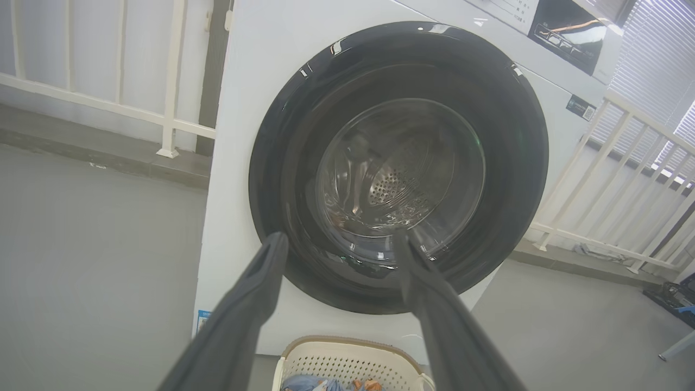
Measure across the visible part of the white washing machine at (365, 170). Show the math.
Real size: about 50.4 cm
Endpoints: (214, 152), (542, 192)
Apparent size = sqrt((542 - 214)^2 + (192 - 152)^2) = 330 px
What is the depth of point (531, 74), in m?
0.389
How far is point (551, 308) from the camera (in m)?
1.129
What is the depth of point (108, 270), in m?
0.628
